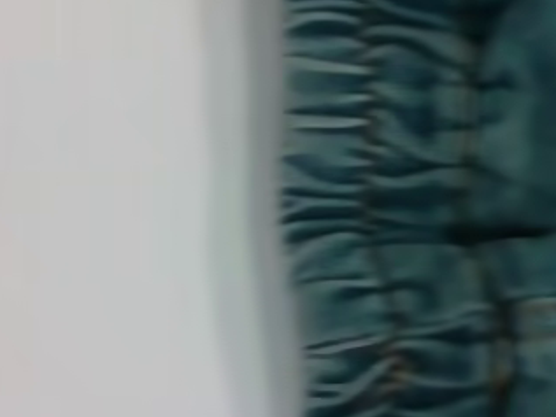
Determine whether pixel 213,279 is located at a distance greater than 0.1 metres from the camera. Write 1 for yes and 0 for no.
1
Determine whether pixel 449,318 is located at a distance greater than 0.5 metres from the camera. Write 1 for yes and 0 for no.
0
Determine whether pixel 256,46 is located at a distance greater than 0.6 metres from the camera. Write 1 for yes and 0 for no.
0
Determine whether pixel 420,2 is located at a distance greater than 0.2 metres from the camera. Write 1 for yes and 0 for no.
1
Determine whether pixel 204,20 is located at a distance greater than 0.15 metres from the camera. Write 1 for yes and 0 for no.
1
